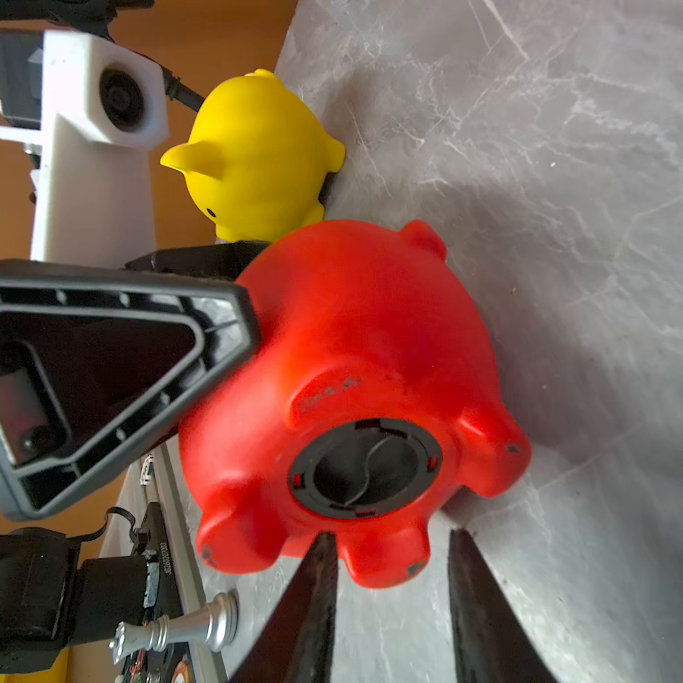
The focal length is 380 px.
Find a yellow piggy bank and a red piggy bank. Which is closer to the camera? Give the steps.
Yellow piggy bank: at (258, 155), depth: about 26.5 cm
Red piggy bank: at (361, 418), depth: about 9.6 cm
Comparison: 9.6 < 26.5
Closer: red piggy bank
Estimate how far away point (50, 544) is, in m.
0.330
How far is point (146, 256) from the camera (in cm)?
15.8
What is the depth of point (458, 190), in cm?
20.2
